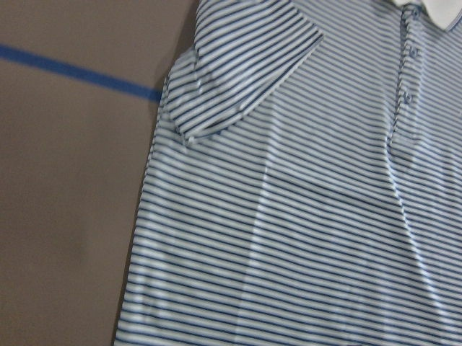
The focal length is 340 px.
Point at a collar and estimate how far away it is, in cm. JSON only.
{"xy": [445, 14], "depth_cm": 36.7}
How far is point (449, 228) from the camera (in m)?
0.334
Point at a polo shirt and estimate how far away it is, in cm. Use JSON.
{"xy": [299, 219], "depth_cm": 27.8}
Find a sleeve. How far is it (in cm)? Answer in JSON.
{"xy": [250, 43], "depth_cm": 27.6}
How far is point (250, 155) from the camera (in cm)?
27.1
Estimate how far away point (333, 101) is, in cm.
30.5
